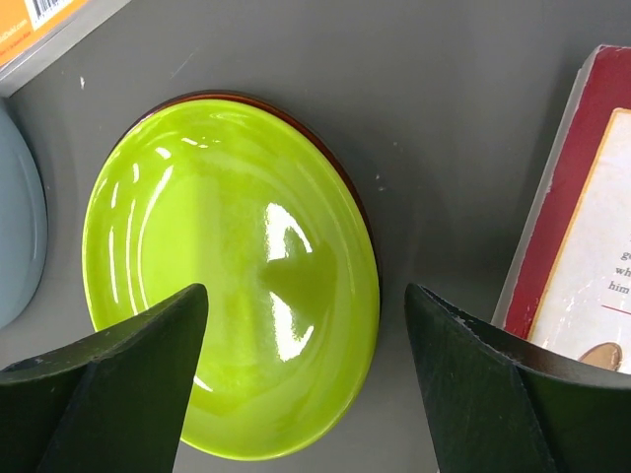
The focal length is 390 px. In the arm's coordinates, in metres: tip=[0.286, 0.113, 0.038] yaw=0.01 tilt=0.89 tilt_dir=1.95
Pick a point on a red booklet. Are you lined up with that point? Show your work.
Red booklet: at (566, 298)
Spot straight below the gripper: (313, 288)
Offset right in the picture ≈ 0.088 m
Offset up in the picture ≈ 0.004 m
Picture right, in the arm's axes = (cos(yaw), sin(yaw)) = (cos(0.01), sin(0.01)) = (1.000, 0.010)
Picture up, in the arm's axes = (-sin(yaw), cos(yaw)) = (-0.010, 1.000)
Move = offset right × picture right + offset up × picture up = 0.088 × (1.000, 0.010) + 0.004 × (-0.010, 1.000) = (0.088, 0.005) m
New position = tip + move = (0.286, 0.113) + (0.088, 0.005) = (0.374, 0.118) m
Length of the move = √(0.088² + 0.005²) = 0.088 m
Lined up (within 0.02 m)? 0.088 ≥ 0.02, so no
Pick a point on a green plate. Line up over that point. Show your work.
Green plate: at (215, 196)
Spot straight below the gripper: (313, 288)
Offset right in the picture ≈ -0.048 m
Offset up in the picture ≈ 0.037 m
Picture right, in the arm's axes = (cos(yaw), sin(yaw)) = (cos(0.01), sin(0.01)) = (1.000, 0.010)
Picture up, in the arm's axes = (-sin(yaw), cos(yaw)) = (-0.010, 1.000)
Move = offset right × picture right + offset up × picture up = -0.048 × (1.000, 0.010) + 0.037 × (-0.010, 1.000) = (-0.048, 0.037) m
New position = tip + move = (0.286, 0.113) + (-0.048, 0.037) = (0.238, 0.150) m
Length of the move = √((-0.048)² + 0.037²) = 0.061 m
Lined up before moving (within 0.02 m)? 0.061 ≥ 0.02, so no
